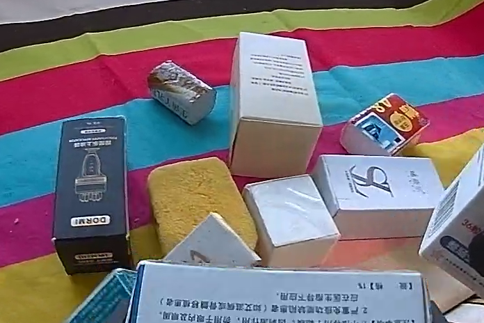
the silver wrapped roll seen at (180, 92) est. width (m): 0.030
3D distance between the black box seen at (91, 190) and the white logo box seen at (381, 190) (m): 0.165
